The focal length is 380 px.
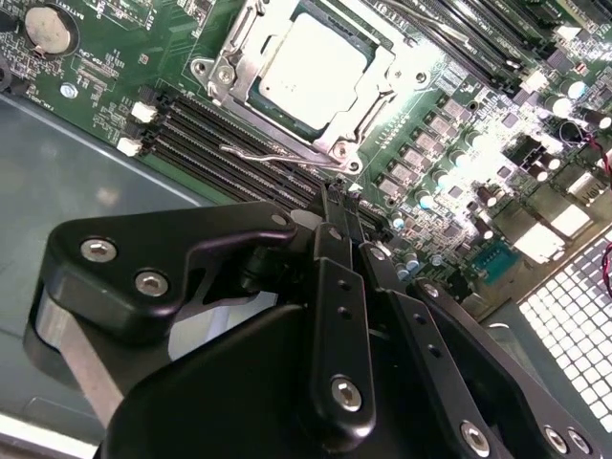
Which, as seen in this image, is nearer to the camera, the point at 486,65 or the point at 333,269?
the point at 333,269

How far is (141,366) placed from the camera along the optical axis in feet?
0.221

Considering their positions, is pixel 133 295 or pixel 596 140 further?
pixel 596 140

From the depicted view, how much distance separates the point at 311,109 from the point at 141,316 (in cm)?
14.6

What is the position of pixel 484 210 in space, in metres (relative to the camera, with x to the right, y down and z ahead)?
(0.107, -0.009, 0.224)

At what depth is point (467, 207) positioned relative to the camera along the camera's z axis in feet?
0.731

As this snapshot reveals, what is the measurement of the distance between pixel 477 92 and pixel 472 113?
0.011 meters

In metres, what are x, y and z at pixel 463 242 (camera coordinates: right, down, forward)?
(0.099, 0.010, 0.236)

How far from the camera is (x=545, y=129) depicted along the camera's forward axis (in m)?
0.200

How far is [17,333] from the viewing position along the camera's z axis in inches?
11.39

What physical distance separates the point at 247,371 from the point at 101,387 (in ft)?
0.082

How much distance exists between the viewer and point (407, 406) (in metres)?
0.077

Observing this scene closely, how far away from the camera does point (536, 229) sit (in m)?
0.197

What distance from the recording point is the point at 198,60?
0.602 feet

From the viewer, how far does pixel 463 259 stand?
9.51 inches

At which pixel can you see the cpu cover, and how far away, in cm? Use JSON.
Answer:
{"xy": [382, 88], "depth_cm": 18.8}

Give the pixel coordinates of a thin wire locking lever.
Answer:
(263, 157)

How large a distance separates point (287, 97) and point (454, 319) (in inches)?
5.08

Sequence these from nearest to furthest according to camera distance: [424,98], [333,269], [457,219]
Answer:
1. [333,269]
2. [424,98]
3. [457,219]
